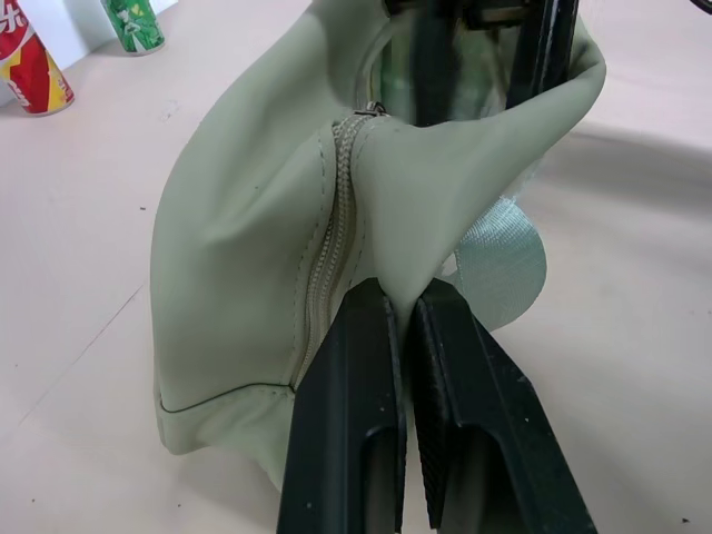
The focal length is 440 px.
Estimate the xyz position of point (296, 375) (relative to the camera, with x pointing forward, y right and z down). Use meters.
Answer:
(0.121, -0.017, 0.030)

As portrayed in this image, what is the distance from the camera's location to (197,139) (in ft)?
0.370

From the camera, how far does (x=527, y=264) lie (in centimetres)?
11.6

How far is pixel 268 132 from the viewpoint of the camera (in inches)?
4.57

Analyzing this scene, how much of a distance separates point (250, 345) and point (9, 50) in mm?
539

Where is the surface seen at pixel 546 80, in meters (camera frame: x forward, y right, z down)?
(0.127, 0.055, -0.055)

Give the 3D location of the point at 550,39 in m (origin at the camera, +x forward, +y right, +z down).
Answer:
(0.122, 0.054, -0.064)

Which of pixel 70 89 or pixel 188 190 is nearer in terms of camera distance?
pixel 188 190

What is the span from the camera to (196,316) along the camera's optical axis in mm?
109

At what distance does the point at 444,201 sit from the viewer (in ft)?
0.268

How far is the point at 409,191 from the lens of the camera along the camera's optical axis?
3.46 inches

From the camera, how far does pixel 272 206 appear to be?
0.323 feet

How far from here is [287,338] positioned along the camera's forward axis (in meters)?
0.115

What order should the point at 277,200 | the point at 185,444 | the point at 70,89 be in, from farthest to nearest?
the point at 70,89, the point at 185,444, the point at 277,200

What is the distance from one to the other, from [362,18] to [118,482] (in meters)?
0.229

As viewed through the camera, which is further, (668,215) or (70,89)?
(70,89)

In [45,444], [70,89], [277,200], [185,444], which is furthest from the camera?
[70,89]

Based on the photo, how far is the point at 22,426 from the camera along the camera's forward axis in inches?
9.36

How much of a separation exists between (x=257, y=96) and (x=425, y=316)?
8.0 cm

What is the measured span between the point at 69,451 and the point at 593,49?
0.286 meters

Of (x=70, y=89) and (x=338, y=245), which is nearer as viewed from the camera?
(x=338, y=245)

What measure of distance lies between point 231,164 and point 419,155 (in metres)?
0.047

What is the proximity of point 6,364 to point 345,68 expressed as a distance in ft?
0.919
